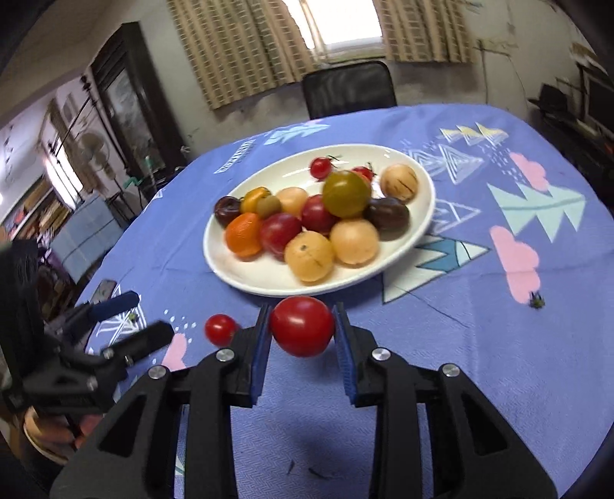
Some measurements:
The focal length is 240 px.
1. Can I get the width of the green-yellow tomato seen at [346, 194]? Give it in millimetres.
approx. 40 millimetres
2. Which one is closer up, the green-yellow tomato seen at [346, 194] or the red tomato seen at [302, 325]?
the red tomato
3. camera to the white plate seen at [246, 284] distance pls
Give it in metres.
approx. 0.182 metres
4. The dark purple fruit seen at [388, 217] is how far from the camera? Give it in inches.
approx. 7.4 inches
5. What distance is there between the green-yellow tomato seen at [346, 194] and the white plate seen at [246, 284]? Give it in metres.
approx. 0.105 metres
